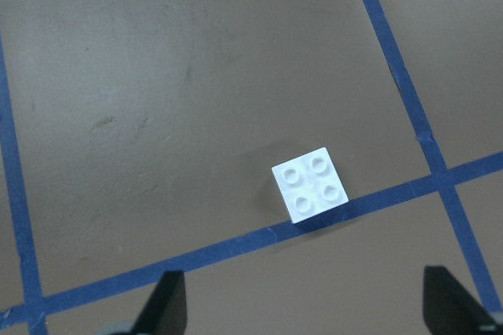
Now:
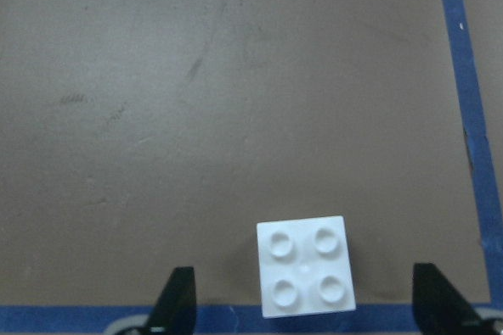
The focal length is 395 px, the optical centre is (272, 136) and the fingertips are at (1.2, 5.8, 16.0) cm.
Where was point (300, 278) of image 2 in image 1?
[309, 193]
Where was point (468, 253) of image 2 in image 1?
[410, 147]
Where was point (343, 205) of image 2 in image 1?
[323, 140]
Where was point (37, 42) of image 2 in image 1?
[59, 86]
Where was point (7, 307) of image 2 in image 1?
[115, 276]
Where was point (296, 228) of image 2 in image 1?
[298, 163]
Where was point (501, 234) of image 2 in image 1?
[428, 129]
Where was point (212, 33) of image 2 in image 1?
[192, 43]
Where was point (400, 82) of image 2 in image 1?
[338, 44]
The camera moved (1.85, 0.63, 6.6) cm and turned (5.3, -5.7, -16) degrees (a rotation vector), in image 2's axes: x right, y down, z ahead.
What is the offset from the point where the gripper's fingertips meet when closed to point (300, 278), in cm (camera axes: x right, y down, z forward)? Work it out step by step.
Match in image 1: (309, 193)
Lens distortion: small
Corrected for the turn = (309, 193) rotated by (-5.3, 5.7, 16) degrees = (327, 245)
Disparity in y = 245 − 278 = -33 px
Pixels from centre = 245 − 136 = 109 px
Depth = (focal length × move down − pixels from centre × move ahead) / disparity = (395 × 0.63 − 109 × 6.6) / (-33) = (248.85 − 719.4) / (-33) = -470.55 / (-33) = 14.3 cm
Right of the camera = (x − centre x) × depth / focal length = (300 − 272) × 14.3 / 395 = 1.0 cm
Down from the camera = (y − centre y) × depth / focal length = (278 − 136) × 14.3 / 395 = 5.1 cm
From the fingertips = (right, down, depth) − fingertips = (1.0, 5.1, 14.3) − (1.2, 5.8, 16.0) = (-0.2, -0.7, -1.7) cm
If I closed now, would that point be between the fingertips? yes
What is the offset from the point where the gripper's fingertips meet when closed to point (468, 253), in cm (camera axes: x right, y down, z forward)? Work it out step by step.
Match in image 1: (410, 147)
Lens distortion: small
Corrected for the turn = (410, 147) rotated by (-5.3, 5.7, 16) degrees = (443, 230)
Disparity in x = 443 − 468 = -25 px
Pixels from centre = 443 − 272 = 171 px
Depth = (focal length × move right − pixels from centre × move ahead) / disparity = (395 × 1.85 − 171 × 6.6) / (-25) = (730.75 − 1128.6) / (-25) = -397.85 / (-25) = 15.9 cm
Right of the camera = (x − centre x) × depth / focal length = (468 − 272) × 15.9 / 395 = 7.9 cm
Down from the camera = (y − centre y) × depth / focal length = (253 − 136) × 15.9 / 395 = 4.7 cm
From the fingertips = (right, down, depth) − fingertips = (7.9, 4.7, 15.9) − (1.2, 5.8, 16.0) = (6.7, -1.1, -0.1) cm
If I closed now, would that point be between the fingertips? no
